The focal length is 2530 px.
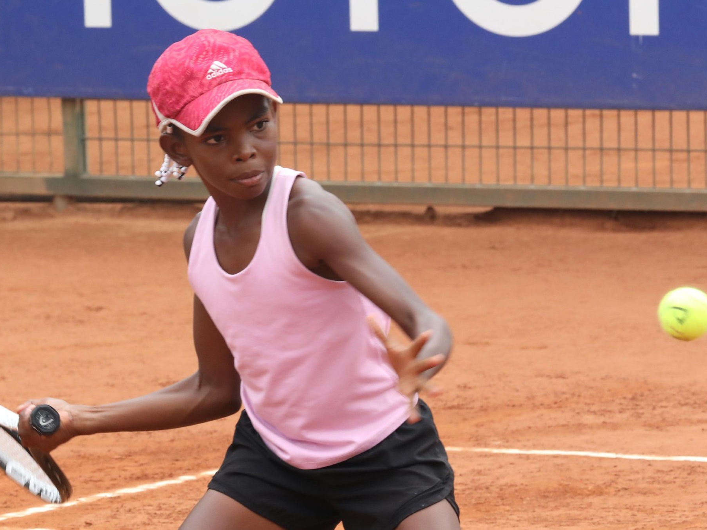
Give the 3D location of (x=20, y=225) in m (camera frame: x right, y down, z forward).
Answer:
(-3.02, -0.36, 22.87)

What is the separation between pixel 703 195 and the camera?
19.9 metres

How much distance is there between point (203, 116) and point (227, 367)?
1224 mm

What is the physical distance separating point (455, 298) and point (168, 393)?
1093 centimetres

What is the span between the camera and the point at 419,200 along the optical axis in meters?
20.7

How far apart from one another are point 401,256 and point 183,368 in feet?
19.0

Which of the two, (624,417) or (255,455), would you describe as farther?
(624,417)

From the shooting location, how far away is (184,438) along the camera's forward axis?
38.7ft

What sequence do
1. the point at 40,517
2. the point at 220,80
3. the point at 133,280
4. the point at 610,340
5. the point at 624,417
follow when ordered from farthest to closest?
the point at 133,280 → the point at 610,340 → the point at 624,417 → the point at 40,517 → the point at 220,80

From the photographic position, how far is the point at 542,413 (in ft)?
40.0

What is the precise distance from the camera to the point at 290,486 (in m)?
5.93

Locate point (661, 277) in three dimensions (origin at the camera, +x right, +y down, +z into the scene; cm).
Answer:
(217, 9, 1786)

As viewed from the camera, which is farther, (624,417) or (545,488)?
(624,417)

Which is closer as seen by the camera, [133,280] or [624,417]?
[624,417]

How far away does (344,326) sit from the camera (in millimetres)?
5559

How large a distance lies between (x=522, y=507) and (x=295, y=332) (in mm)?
4152

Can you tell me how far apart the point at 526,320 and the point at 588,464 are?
17.6ft

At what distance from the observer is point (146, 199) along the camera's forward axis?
23.6 m

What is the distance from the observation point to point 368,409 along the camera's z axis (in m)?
5.71

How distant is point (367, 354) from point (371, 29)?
46.2ft

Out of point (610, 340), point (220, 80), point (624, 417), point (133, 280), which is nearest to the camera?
point (220, 80)

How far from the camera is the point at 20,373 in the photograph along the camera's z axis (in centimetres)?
1404

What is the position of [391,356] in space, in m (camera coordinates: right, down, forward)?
(0.07, 0.16, 4.42)
